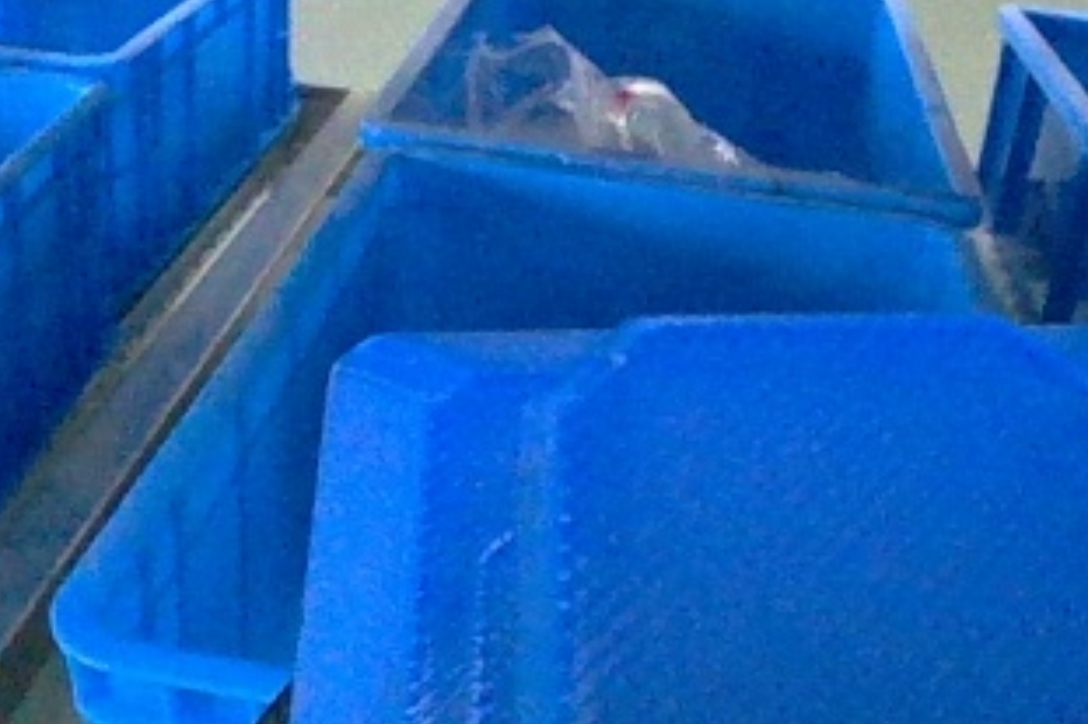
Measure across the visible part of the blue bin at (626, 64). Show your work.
Real span ≈ 34.0 cm
Opposite edges: (423, 37), (946, 109)
Span in pixels = sqrt((946 - 423)^2 + (109 - 37)^2) = 528 px
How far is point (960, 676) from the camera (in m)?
0.063
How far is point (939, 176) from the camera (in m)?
0.831
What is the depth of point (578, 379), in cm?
6.9
